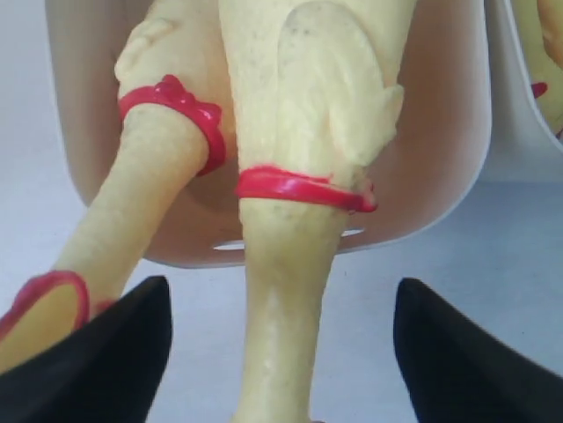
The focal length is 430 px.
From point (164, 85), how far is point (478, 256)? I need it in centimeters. 26 cm
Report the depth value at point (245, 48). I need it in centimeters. 15 cm
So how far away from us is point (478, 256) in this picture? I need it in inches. 13 in
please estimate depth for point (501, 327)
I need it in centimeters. 32 cm
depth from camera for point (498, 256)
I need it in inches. 13 in
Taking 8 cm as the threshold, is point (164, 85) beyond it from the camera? yes
